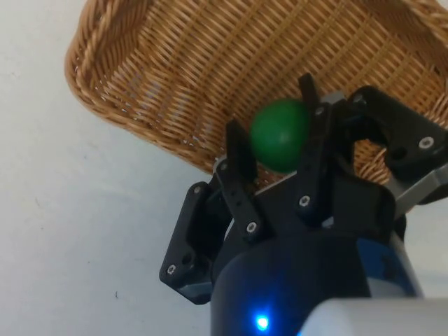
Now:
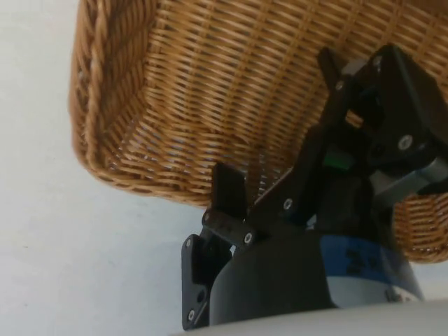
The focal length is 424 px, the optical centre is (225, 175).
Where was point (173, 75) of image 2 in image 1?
[171, 22]
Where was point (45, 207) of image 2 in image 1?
out of view
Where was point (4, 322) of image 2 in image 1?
out of view
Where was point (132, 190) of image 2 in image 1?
[106, 118]
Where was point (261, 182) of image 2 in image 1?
[220, 142]
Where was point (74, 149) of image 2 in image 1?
[67, 59]
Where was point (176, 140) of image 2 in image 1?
[154, 84]
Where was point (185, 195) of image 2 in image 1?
[157, 135]
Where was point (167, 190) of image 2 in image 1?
[141, 126]
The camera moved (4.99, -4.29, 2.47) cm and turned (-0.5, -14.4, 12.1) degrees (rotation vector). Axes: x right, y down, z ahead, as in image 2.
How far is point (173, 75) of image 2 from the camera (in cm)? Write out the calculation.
Same point in image 1: (171, 22)
Lens distortion: small
With the camera's turn undone = (171, 22) rotated by (0.5, 14.4, -12.1) degrees = (246, 23)
Parallax in x = 246 - 173 = 73 px
Pixels from centre = 246 - 225 = 21 px
Depth = (focal length · move right - pixels from centre · move ahead) / parallax = (424 · 4.99 - 21 · 2.47) / 73 = (2115.76 - 51.87) / 73 = 2063.89 / 73 = 28.3 cm
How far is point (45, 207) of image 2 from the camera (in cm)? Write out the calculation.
Same point in image 1: out of view, so can't triangulate
Depth by eye ≈ 38.4 cm
